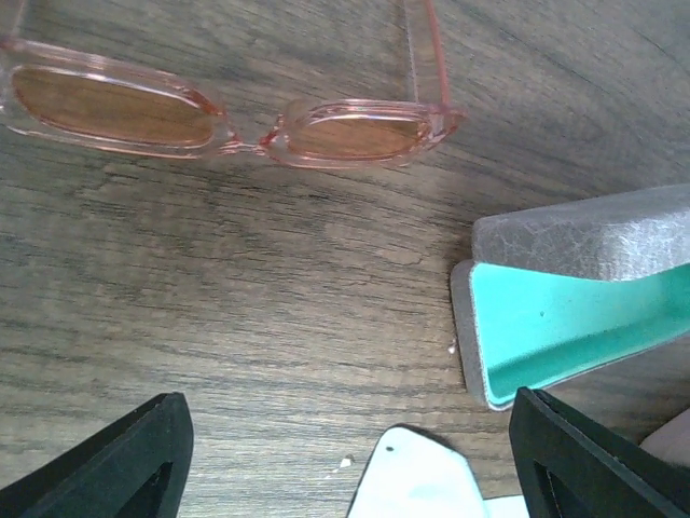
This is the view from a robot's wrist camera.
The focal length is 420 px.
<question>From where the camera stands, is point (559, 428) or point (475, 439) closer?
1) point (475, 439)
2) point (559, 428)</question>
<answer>2</answer>
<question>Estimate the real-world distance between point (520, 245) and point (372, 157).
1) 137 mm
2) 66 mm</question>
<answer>2</answer>
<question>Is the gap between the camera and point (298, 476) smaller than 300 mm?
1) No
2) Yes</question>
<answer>2</answer>
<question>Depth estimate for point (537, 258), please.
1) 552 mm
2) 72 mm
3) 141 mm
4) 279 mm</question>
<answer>3</answer>
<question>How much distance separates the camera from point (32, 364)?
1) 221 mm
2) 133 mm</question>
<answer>2</answer>
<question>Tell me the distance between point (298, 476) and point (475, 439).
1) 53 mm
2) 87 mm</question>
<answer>2</answer>
